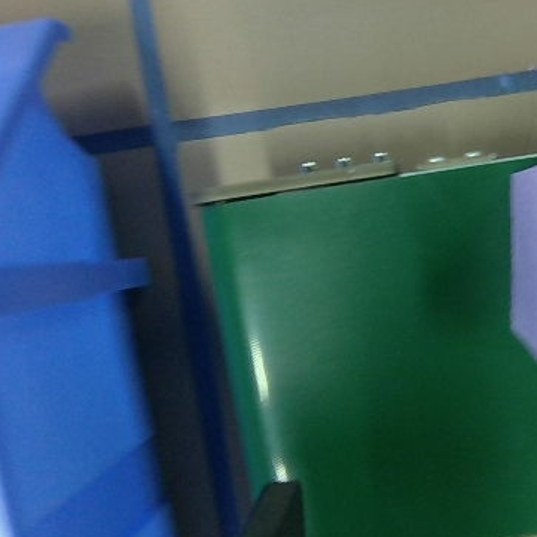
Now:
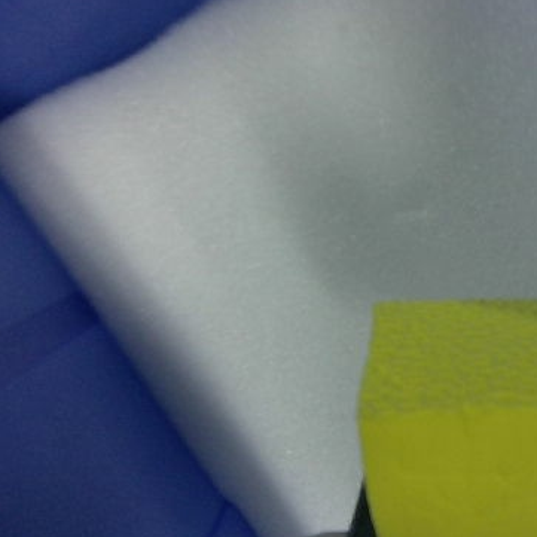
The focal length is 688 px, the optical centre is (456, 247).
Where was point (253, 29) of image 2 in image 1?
out of view
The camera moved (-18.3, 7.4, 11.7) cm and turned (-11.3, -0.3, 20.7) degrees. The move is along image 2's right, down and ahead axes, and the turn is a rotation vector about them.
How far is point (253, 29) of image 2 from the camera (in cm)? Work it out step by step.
Match in image 1: out of view, so can't triangulate
Estimated depth ≈ 18.7 cm
